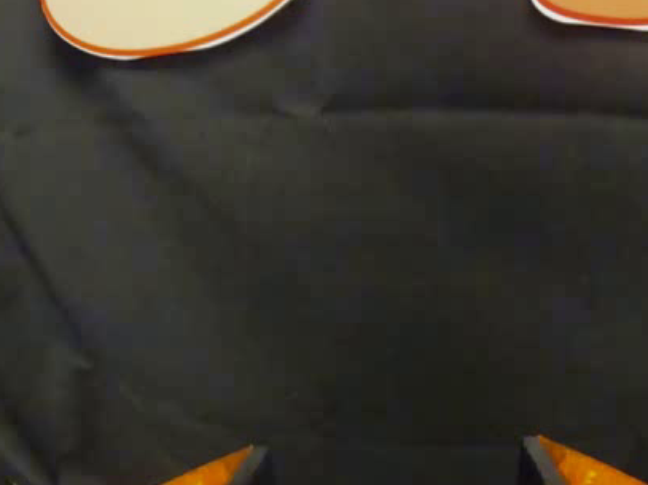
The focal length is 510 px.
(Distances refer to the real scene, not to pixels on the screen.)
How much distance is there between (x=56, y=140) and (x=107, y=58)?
0.106 meters

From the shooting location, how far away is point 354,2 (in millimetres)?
333

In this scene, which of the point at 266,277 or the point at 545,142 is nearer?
the point at 545,142

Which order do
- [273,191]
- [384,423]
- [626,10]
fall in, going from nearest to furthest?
1. [626,10]
2. [273,191]
3. [384,423]

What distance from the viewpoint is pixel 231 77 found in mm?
375

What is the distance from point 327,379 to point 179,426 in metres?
0.217

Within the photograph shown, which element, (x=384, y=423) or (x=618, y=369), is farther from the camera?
(x=384, y=423)

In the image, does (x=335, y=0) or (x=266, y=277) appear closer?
(x=335, y=0)

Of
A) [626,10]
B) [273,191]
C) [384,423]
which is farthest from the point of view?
[384,423]

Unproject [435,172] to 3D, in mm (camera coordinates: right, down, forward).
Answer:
(83, -61, 375)

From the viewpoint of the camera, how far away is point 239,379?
0.499 meters

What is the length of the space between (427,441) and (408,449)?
2.5cm

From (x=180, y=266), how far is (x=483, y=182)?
0.276 metres

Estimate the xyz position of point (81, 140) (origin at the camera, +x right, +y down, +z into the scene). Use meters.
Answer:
(-0.226, -0.105, 0.425)

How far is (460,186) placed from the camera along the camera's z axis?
0.376 m

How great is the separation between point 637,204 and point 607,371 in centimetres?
19.1

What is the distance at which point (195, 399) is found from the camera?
0.527 meters

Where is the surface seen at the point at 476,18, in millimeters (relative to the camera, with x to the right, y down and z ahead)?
(103, -185, 321)

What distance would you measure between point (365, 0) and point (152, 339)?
412 millimetres

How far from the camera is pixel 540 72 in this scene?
1.076 feet

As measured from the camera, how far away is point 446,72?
34.2 cm

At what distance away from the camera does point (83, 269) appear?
19.10 inches

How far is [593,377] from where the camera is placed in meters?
0.424
